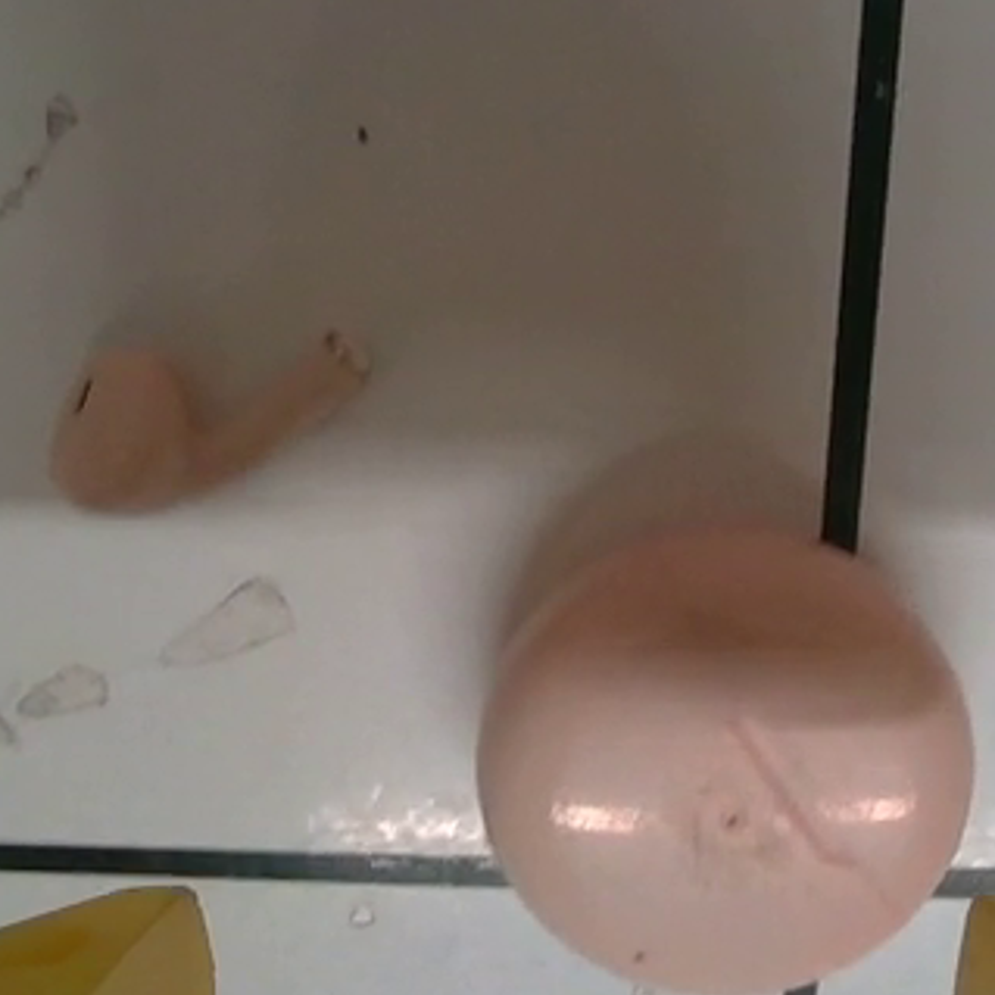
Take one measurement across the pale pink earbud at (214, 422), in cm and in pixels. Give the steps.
Physical size ≈ 2.9 cm
Edge pixels: (54, 436), (331, 413)
Size in pixels = √((331 − 54)² + (436 − 413)²) = 278 px
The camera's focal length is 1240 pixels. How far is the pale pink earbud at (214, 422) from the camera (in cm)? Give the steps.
Depth = focal length × physical size ÷ size in pixels = 1240 × 2.9 ÷ 278 = 12.9 cm
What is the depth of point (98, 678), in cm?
13.6
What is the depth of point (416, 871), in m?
0.142
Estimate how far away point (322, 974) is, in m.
0.146
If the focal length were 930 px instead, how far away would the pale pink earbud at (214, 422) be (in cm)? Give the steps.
Depth = focal length × physical size ÷ size in pixels = 930 × 2.9 ÷ 278 = 9.7 cm
